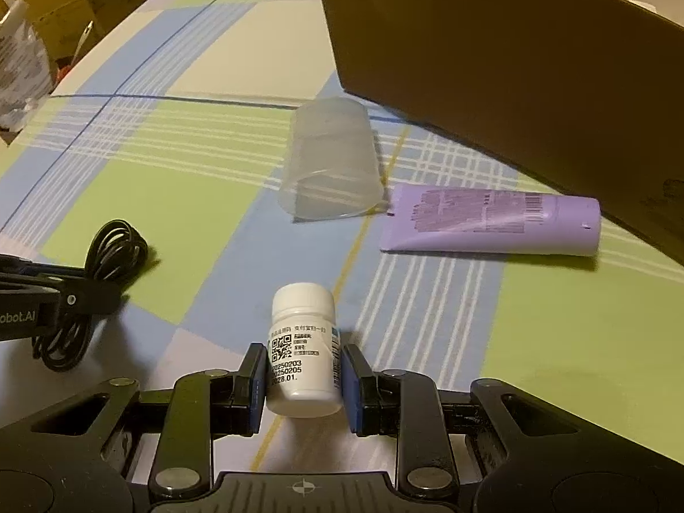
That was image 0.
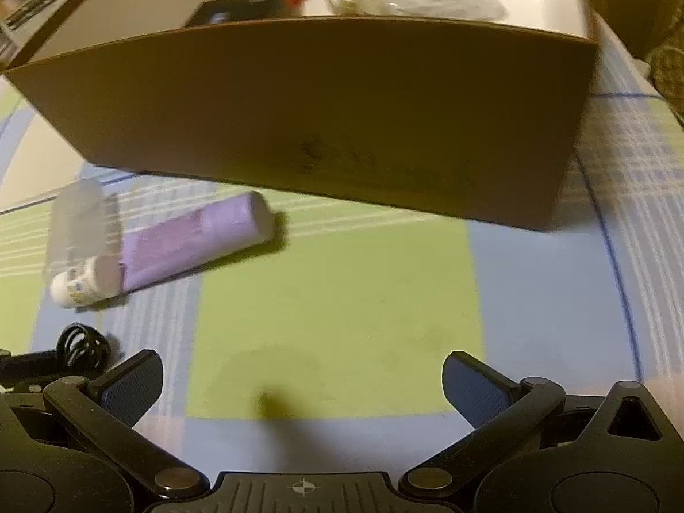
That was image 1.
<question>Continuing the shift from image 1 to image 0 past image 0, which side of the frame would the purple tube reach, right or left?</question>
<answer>right</answer>
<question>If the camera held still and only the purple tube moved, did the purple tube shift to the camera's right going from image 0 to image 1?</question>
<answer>no</answer>
